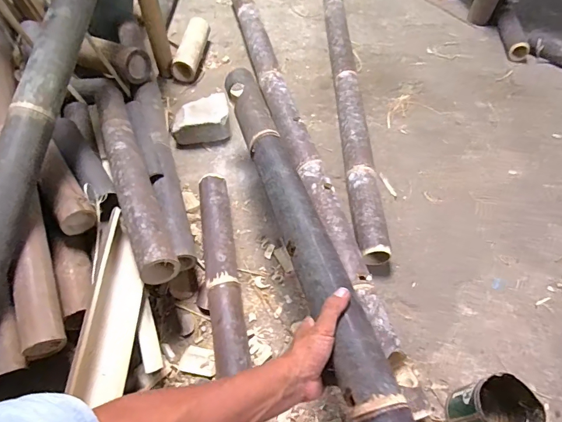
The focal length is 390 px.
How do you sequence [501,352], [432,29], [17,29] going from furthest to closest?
1. [432,29]
2. [17,29]
3. [501,352]

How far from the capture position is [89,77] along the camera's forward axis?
107.6 cm

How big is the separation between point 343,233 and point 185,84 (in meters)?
0.71

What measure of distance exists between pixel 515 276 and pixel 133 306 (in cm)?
80.9

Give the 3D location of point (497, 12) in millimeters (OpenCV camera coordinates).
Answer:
(782, -712, 1468)

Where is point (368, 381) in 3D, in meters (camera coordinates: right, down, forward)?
(0.101, 0.198, 0.437)

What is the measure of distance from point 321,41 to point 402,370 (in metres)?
1.06

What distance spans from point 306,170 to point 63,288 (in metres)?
0.56

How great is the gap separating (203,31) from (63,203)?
73.7 cm

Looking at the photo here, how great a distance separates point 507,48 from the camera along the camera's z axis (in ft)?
4.41

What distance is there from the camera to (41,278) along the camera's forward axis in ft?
1.93

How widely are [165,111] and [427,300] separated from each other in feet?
2.67

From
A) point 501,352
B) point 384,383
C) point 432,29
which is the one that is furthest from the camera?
point 432,29

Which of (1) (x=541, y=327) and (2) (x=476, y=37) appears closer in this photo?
(1) (x=541, y=327)

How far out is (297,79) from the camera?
120.9 centimetres

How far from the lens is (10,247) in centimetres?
59.1

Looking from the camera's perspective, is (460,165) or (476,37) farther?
(476,37)

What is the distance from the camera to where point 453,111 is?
1.17m

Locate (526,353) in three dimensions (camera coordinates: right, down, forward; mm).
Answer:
(486, 284, 756)

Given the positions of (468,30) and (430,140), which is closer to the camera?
(430,140)

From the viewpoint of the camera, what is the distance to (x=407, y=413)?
0.42 metres

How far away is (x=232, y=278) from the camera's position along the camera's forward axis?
0.74 m

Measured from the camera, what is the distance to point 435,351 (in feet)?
2.44
